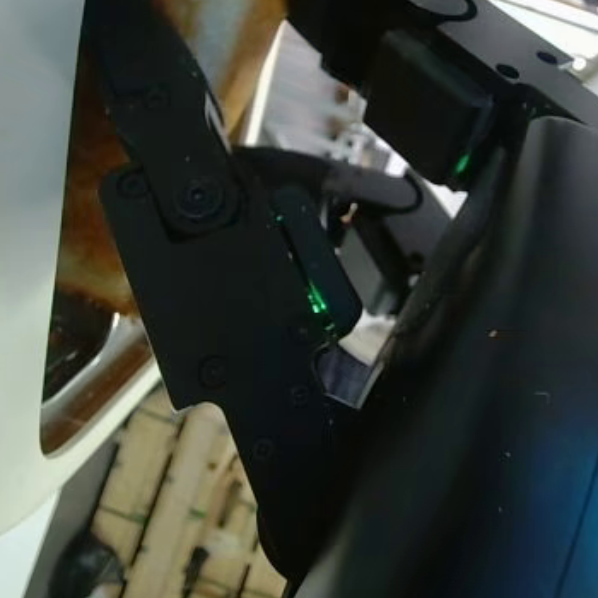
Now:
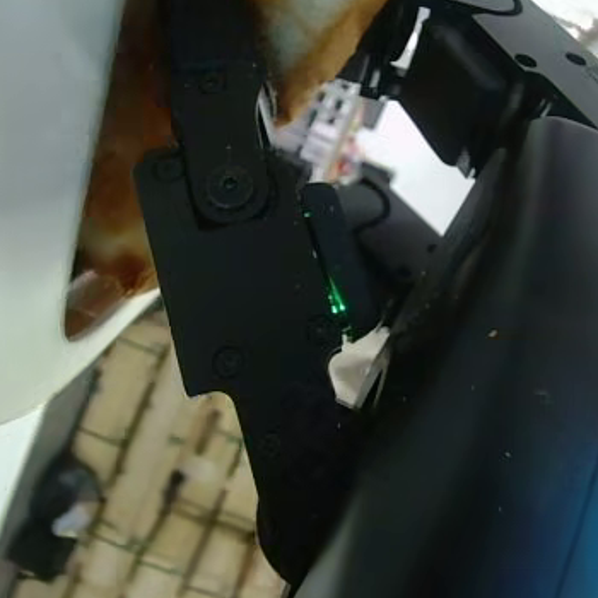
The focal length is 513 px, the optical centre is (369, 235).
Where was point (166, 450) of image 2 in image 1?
[187, 525]
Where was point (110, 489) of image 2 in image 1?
[131, 570]
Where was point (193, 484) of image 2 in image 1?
[216, 560]
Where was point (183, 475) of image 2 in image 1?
[205, 551]
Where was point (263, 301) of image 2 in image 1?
moved
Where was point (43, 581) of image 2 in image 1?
out of view
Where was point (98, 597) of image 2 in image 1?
out of view
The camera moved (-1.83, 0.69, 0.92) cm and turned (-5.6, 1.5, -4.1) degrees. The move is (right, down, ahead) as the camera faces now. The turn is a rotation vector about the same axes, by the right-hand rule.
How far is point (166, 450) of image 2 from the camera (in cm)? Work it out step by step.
Same point in image 1: (187, 525)
Lens distortion: small
With the camera's turn undone = (187, 525) rotated by (5.6, -1.5, 4.1) degrees = (163, 451)
Parallax in x = 163 - 166 = -3 px, too small to triangulate
Estimated depth ≈ 276.6 cm
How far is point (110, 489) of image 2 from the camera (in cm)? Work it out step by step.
Same point in image 1: (131, 570)
Lens distortion: small
With the camera's turn undone = (131, 570) rotated by (5.6, -1.5, 4.1) degrees = (107, 489)
Parallax in x = 107 - 110 = -3 px, too small to triangulate
Estimated depth ≈ 270.7 cm
